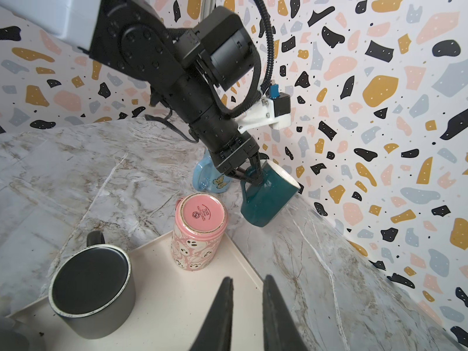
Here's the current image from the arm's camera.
Sweeping your gaze down the frame from its upper edge, which would you notice first, the pink mug at (x=201, y=213) or the black mug at (x=91, y=293)?
=> The pink mug
If the black mug at (x=91, y=293) is dragged toward the pink mug at (x=201, y=213), which side of the black mug at (x=91, y=293) trails, right or left?
=> Left
Which side of the black mug at (x=91, y=293) is the pink mug at (x=201, y=213) on, left or right?
=> Right
